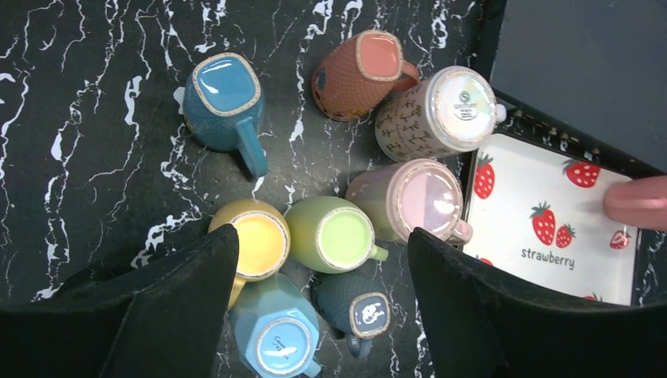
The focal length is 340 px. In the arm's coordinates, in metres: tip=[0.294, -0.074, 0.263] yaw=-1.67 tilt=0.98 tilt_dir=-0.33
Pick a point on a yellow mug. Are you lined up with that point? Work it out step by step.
Yellow mug: at (252, 241)
Spot straight below the gripper: (269, 223)
Offset right in the image ≈ -0.015 m
Offset up in the image ≈ -0.015 m
Image right, in the arm's axes = (cos(yaw), sin(yaw)) = (cos(-1.67), sin(-1.67)) = (-0.099, -0.995)
Image up, in the arm's axes = (-sin(yaw), cos(yaw)) = (0.995, -0.099)
Move = offset right × image right + offset up × image up = -0.015 × (-0.099, -0.995) + (-0.015) × (0.995, -0.099) = (-0.013, 0.016) m
Goal = tip + move = (0.294, -0.074) + (-0.013, 0.016) = (0.281, -0.058) m
Distance to move = √((-0.013)² + 0.016²) = 0.021 m
Lined up (within 0.02 m)? 0.021 ≥ 0.02, so no
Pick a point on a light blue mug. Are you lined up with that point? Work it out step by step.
Light blue mug: at (275, 335)
Spot straight below the gripper: (269, 223)
Offset right in the image ≈ 0.005 m
Offset up in the image ≈ -0.091 m
Image right, in the arm's axes = (cos(yaw), sin(yaw)) = (cos(-1.67), sin(-1.67)) = (-0.099, -0.995)
Image up, in the arm's axes = (-sin(yaw), cos(yaw)) = (0.995, -0.099)
Move = offset right × image right + offset up × image up = 0.005 × (-0.099, -0.995) + (-0.091) × (0.995, -0.099) = (-0.091, 0.004) m
Goal = tip + move = (0.294, -0.074) + (-0.091, 0.004) = (0.203, -0.070) m
Distance to move = √((-0.091)² + 0.004²) = 0.091 m
Lined up (within 0.02 m)? 0.091 ≥ 0.02, so no
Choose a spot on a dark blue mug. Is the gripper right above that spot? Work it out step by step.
Dark blue mug: at (361, 311)
Spot straight below the gripper: (269, 223)
Offset right in the image ≈ 0.091 m
Offset up in the image ≈ -0.084 m
Image right, in the arm's axes = (cos(yaw), sin(yaw)) = (cos(-1.67), sin(-1.67)) = (-0.099, -0.995)
Image up, in the arm's axes = (-sin(yaw), cos(yaw)) = (0.995, -0.099)
Move = offset right × image right + offset up × image up = 0.091 × (-0.099, -0.995) + (-0.084) × (0.995, -0.099) = (-0.093, -0.082) m
Goal = tip + move = (0.294, -0.074) + (-0.093, -0.082) = (0.201, -0.156) m
Distance to move = √((-0.093)² + (-0.082)²) = 0.124 m
Lined up (within 0.02 m)? 0.124 ≥ 0.02, so no
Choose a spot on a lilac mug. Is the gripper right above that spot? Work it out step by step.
Lilac mug: at (418, 201)
Spot straight below the gripper: (269, 223)
Offset right in the image ≈ 0.134 m
Offset up in the image ≈ 0.019 m
Image right, in the arm's axes = (cos(yaw), sin(yaw)) = (cos(-1.67), sin(-1.67)) = (-0.099, -0.995)
Image up, in the arm's axes = (-sin(yaw), cos(yaw)) = (0.995, -0.099)
Move = offset right × image right + offset up × image up = 0.134 × (-0.099, -0.995) + 0.019 × (0.995, -0.099) = (0.006, -0.135) m
Goal = tip + move = (0.294, -0.074) + (0.006, -0.135) = (0.300, -0.209) m
Distance to move = √(0.006² + (-0.135)²) = 0.135 m
Lined up (within 0.02 m)? 0.135 ≥ 0.02, so no
